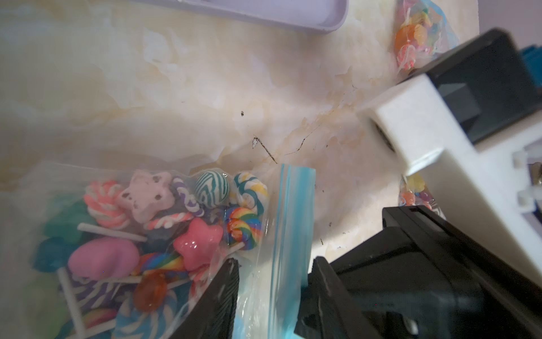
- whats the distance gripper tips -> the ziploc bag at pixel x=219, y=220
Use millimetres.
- The fingertips are 38 millimetres from the ziploc bag at pixel x=219, y=220.
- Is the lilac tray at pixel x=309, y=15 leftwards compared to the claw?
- No.
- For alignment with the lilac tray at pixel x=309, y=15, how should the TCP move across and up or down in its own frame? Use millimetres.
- The alignment correction needed for the lilac tray at pixel x=309, y=15 in the gripper frame is 31 millimetres right and 120 millimetres up.
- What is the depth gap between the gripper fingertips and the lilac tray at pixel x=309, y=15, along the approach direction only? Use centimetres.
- The lilac tray at pixel x=309, y=15: 13.1 centimetres.
